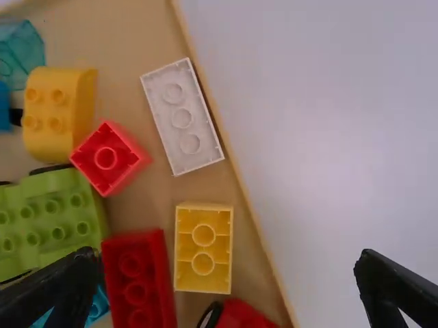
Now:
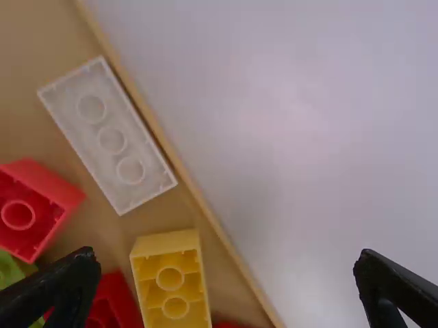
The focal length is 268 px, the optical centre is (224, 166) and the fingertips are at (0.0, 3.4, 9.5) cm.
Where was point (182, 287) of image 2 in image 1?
[212, 245]
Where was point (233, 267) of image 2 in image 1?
[259, 248]
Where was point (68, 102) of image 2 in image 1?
[159, 86]
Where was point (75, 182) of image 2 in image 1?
[149, 149]
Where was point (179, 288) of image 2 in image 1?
[210, 245]
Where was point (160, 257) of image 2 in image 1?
[199, 213]
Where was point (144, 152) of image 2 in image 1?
[203, 130]
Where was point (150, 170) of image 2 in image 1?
[205, 145]
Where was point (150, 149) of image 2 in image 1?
[208, 127]
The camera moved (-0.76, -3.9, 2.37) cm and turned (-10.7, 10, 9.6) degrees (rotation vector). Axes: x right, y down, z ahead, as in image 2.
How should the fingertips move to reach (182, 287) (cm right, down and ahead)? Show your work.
In image 1: (212, 245)
Lens distortion: small
Without the rotation = (212, 245) rotated by (10.7, -10, -9.6) degrees = (175, 199)
Shift in y = 199 - 287 = -88 px
Pixels from centre = 199 - 166 = 33 px
Depth = (focal length · move down - pixels from centre · move ahead) / shift = (268 · (-3.9) - 33 · 2.37) / (-88) = (-1045.2 - 78.21) / (-88) = -1123.41 / (-88) = 12.8 cm
Right of the camera = (x - centre x) · depth / focal length = (182 - 224) · 12.8 / 268 = -2.0 cm
Down from the camera = (y - centre y) · depth / focal length = (287 - 166) · 12.8 / 268 = 5.8 cm
From the fingertips = (right, down, depth) - fingertips = (-2.0, 5.8, 12.8) - (0.0, 3.4, 9.5) = (-2.0, 2.4, 3.3) cm
Is that point where the fingertips would close? no
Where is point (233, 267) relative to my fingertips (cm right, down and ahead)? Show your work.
In image 1: (259, 248)
Lens distortion: small
Without the rotation = (259, 248) rotated by (10.7, -10, -9.6) degrees = (220, 192)
Shift in y = 192 - 267 = -75 px
Pixels from centre = 192 - 166 = 26 px
Depth = (focal length · move down - pixels from centre · move ahead) / shift = (268 · (-3.9) - 26 · 2.37) / (-75) = (-1045.2 - 61.62) / (-75) = -1106.82 / (-75) = 14.8 cm
Right of the camera = (x - centre x) · depth / focal length = (233 - 224) · 14.8 / 268 = 0.5 cm
Down from the camera = (y - centre y) · depth / focal length = (267 - 166) · 14.8 / 268 = 5.6 cm
From the fingertips = (right, down, depth) - fingertips = (0.5, 5.6, 14.8) - (0.0, 3.4, 9.5) = (0.5, 2.2, 5.3) cm
Is that point where the fingertips would close? no
